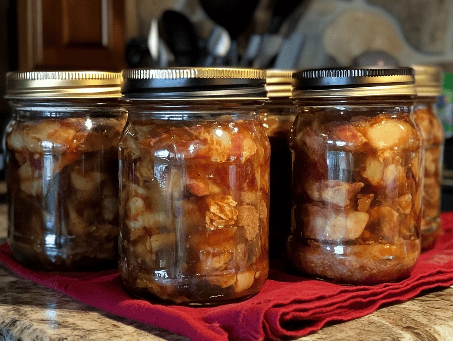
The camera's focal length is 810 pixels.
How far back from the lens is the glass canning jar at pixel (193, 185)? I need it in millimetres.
465 millimetres
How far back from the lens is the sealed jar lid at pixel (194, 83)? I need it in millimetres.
459 millimetres
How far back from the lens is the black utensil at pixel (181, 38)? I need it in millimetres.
1066 millimetres
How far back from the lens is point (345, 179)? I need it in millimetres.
503 millimetres
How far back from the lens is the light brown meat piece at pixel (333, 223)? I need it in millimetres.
509 millimetres
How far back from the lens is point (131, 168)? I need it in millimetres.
483 millimetres
